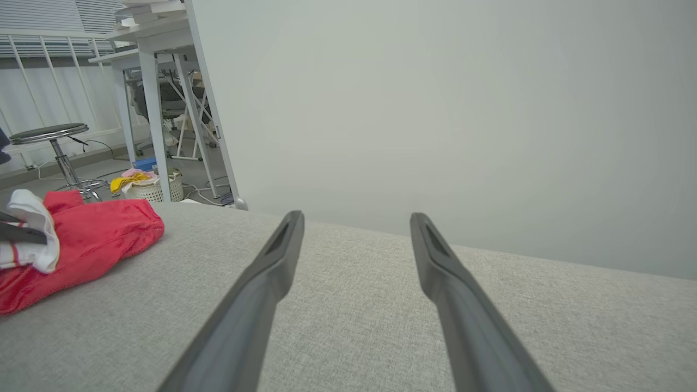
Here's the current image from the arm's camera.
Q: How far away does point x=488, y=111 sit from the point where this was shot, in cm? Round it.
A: 44 centimetres
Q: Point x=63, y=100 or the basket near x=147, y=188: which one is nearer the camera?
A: the basket near x=147, y=188
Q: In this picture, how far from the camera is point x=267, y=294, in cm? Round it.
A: 8 centimetres
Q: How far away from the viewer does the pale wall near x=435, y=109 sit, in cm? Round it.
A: 47 centimetres
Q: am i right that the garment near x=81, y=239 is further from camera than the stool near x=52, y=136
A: no
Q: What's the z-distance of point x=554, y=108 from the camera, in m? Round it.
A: 0.40 metres
